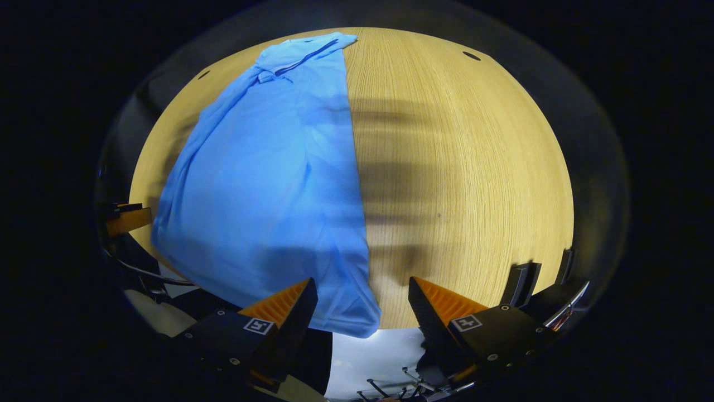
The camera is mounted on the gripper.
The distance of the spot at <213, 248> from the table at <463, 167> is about 28.4 cm.
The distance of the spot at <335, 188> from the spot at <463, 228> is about 12.4 cm.
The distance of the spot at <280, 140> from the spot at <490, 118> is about 27.2 cm.
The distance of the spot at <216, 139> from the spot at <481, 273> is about 35.1 cm.
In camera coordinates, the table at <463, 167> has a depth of 15.4 cm.
